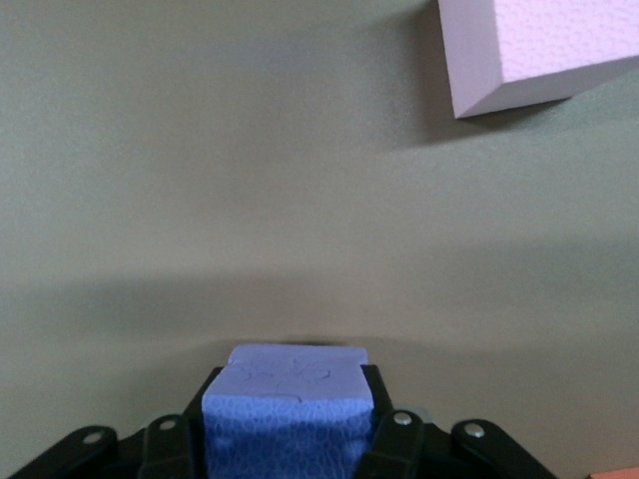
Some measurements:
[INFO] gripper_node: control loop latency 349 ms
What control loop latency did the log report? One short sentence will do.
The log reported a control loop latency of 349 ms.
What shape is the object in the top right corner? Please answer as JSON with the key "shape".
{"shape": "rectangular block"}
Estimate the camera's range to the purple block @ column 288, row 418. Give it in inches. Just the number.
4.6
Find the real distance, not the image one, between the purple block @ column 288, row 418 and the spot at column 569, row 59. Give it in inches. Just the number.
5.7
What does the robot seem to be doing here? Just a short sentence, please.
It seems to be picking up or moving foam-like blocks with its gripper.
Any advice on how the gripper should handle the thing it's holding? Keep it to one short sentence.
Squeeze it gently but steadily, since it looks like soft foam that could dent.
